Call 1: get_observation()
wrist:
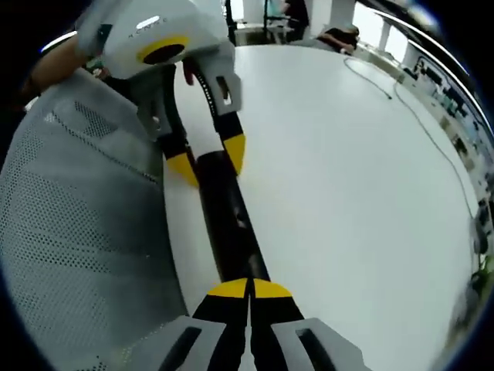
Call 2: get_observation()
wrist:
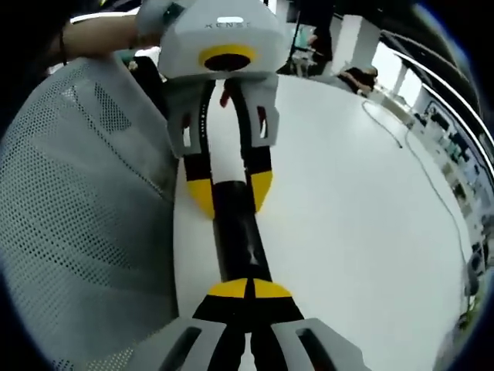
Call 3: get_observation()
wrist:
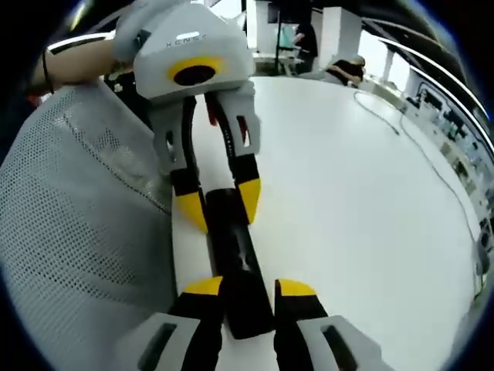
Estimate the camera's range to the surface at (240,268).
around 0.143m

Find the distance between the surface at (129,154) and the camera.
around 0.172m

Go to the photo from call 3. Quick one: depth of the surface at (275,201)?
around 0.207m

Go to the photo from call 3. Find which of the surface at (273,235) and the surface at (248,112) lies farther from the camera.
the surface at (273,235)

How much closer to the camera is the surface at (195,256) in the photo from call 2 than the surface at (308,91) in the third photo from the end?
0.115m

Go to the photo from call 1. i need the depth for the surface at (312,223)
around 0.171m

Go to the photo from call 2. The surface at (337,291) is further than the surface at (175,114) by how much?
around 0.032m

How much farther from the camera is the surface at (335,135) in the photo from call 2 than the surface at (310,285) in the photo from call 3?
0.160m

